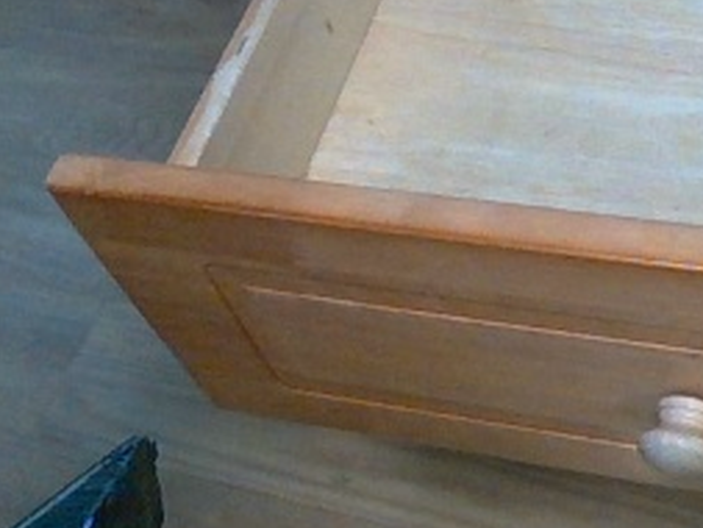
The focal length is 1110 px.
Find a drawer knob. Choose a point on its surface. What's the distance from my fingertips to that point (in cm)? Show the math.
Where the fingertips would meet: pixel (588, 468), depth ≈ 10.0 cm
Drawer knob: pixel (676, 448), depth ≈ 31.4 cm
Ahead = object depth - fingertip depth = 31.4 - 10.0 = 21.4 cm
Right of the fingertips ≈ 4.2 cm
Down from the fingertips ≈ 4.3 cm
Straight-line distance = sqrt(ahead^2 + right^2 + down^2) = sqrt(21.4^2 + 4.2^2 + 4.3^2) = 22.2 cm
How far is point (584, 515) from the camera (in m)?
0.641
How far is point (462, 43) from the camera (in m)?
0.458
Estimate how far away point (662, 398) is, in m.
0.319
